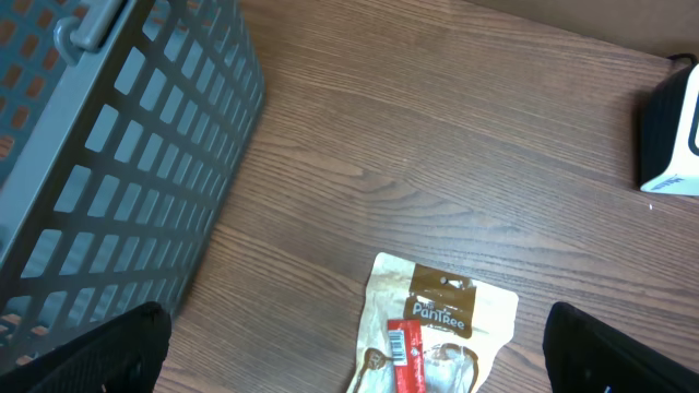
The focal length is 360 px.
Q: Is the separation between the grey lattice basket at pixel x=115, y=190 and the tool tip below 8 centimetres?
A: no
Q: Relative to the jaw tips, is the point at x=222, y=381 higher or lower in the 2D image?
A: lower
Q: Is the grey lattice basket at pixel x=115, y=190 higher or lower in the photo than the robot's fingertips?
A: higher
